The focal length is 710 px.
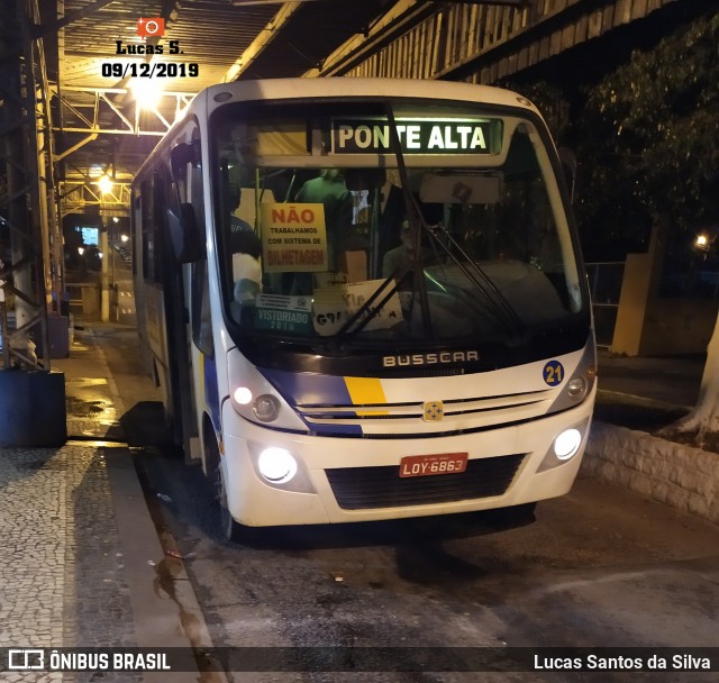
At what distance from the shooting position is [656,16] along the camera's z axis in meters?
7.74

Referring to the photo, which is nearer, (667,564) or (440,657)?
(440,657)

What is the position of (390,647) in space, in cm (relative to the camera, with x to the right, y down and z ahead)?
(16, 157, 362)

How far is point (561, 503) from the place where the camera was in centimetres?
601

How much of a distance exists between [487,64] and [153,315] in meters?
6.13

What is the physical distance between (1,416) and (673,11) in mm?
8003

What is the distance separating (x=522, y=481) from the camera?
15.1ft

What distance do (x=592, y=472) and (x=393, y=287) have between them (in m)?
3.48

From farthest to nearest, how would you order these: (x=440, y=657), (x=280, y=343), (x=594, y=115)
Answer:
(x=594, y=115)
(x=280, y=343)
(x=440, y=657)

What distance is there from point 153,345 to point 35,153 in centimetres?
238

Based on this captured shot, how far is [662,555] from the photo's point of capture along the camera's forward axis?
193 inches

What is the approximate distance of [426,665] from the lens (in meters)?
3.46

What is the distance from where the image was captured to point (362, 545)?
5000 millimetres

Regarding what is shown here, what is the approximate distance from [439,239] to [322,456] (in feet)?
5.13

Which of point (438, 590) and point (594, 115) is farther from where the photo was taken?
point (594, 115)

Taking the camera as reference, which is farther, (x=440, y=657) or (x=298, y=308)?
(x=298, y=308)

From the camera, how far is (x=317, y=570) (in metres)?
4.57

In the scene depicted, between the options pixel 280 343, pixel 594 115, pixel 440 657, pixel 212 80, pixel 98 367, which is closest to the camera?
pixel 440 657

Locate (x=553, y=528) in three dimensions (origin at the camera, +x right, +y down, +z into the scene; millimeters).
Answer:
(1479, 1428, 5402)

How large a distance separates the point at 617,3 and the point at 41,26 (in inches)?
246

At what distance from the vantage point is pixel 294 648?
3.59 meters

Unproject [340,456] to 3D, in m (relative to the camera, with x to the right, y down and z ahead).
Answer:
(-0.11, 0.67, 4.15)

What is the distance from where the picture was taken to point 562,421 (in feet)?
15.1
